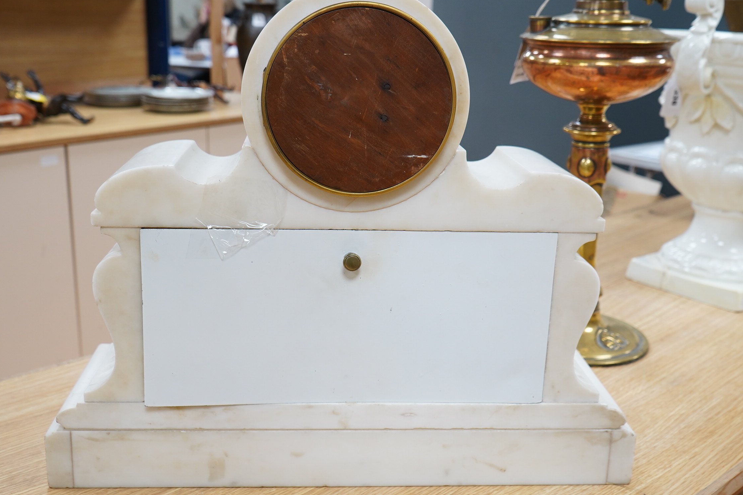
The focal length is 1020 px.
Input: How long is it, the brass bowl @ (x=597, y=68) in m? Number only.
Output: 0.142
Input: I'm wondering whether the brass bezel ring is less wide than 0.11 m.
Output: no
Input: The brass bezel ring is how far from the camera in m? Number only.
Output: 0.810
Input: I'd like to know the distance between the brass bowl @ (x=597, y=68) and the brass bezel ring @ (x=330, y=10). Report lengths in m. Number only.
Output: 0.293
